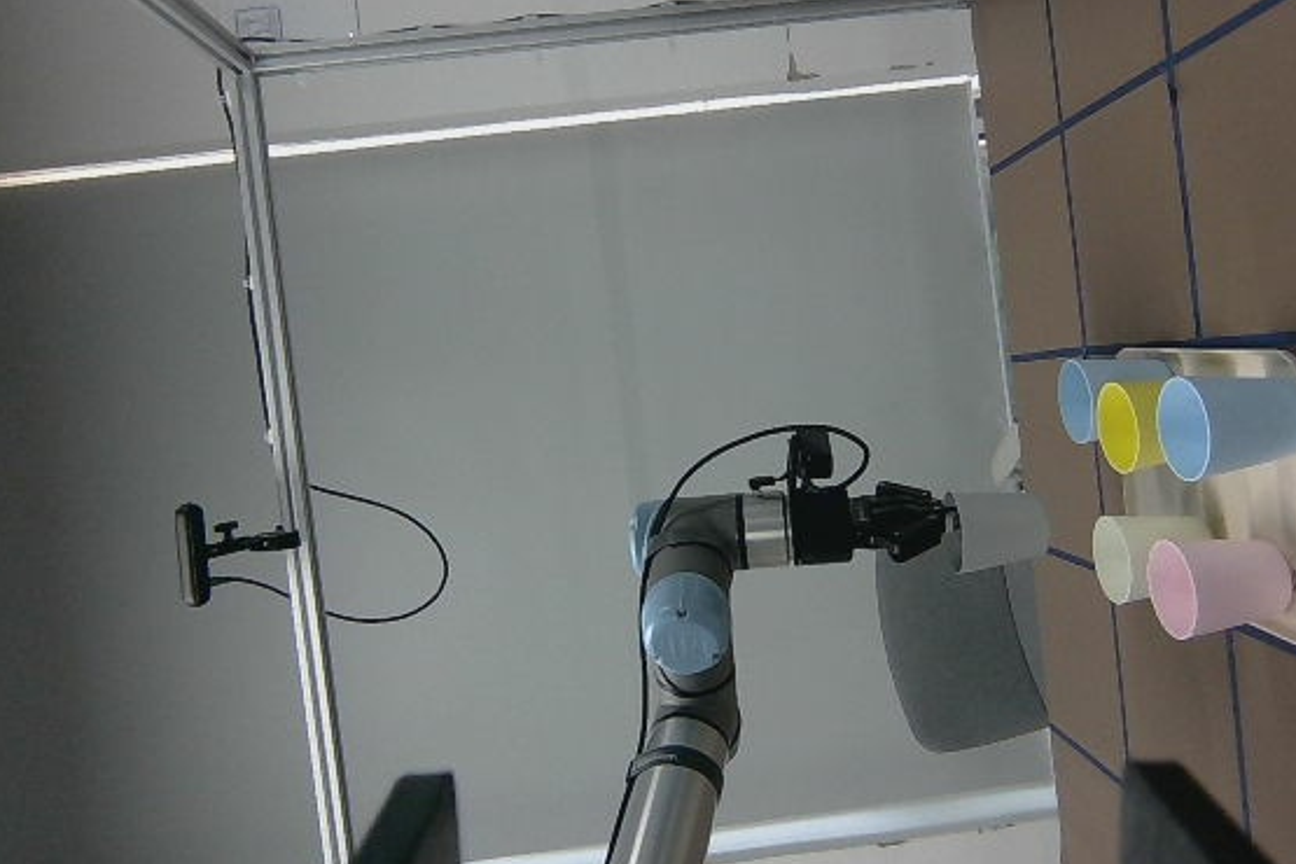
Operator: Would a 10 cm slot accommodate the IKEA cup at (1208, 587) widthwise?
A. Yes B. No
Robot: A
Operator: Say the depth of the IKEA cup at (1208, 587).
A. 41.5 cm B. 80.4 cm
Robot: B
